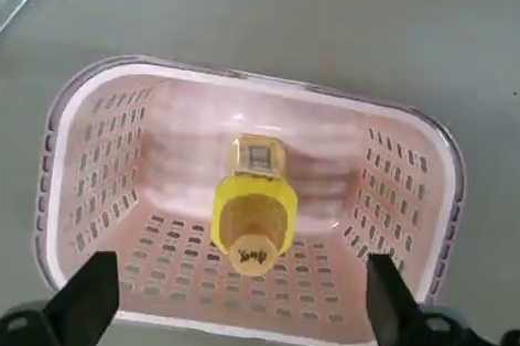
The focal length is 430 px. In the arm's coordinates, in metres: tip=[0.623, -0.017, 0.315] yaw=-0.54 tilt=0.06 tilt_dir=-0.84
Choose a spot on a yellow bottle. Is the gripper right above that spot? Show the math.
Yellow bottle: pixel (256, 207)
Going straight down, the gripper lands at: (248, 126)
Offset right in the image ≈ 0.006 m
Offset up in the image ≈ -0.027 m
Image right, in the arm's axes = (cos(yaw), sin(yaw)) = (cos(-0.54), sin(-0.54)) = (0.858, -0.514)
Image up, in the arm's axes = (-sin(yaw), cos(yaw)) = (0.514, 0.858)
Move = offset right × image right + offset up × image up = 0.006 × (0.858, -0.514) + (-0.027) × (0.514, 0.858) = (-0.009, -0.026) m
New position = tip + move = (0.623, -0.017) + (-0.009, -0.026) = (0.614, -0.043) m
Distance to move = √((-0.009)² + (-0.026)²) = 0.028 m
Lined up (within 0.02 m)? 0.028 ≥ 0.02, so no
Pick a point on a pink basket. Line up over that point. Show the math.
Pink basket: pixel (172, 290)
Going straight down, the gripper lands at: (248, 126)
Offset right in the image ≈ -0.065 m
Offset up in the image ≈ -0.118 m
Image right, in the arm's axes = (cos(yaw), sin(yaw)) = (cos(-0.54), sin(-0.54)) = (0.858, -0.514)
Image up, in the arm's axes = (-sin(yaw), cos(yaw)) = (0.514, 0.858)
Move = offset right × image right + offset up × image up = -0.065 × (0.858, -0.514) + (-0.118) × (0.514, 0.858) = (-0.116, -0.068) m
New position = tip + move = (0.623, -0.017) + (-0.116, -0.068) = (0.507, -0.085) m
Distance to move = √((-0.116)² + (-0.068)²) = 0.134 m
Lined up before the move (within 0.02 m)? 0.134 ≥ 0.02, so no
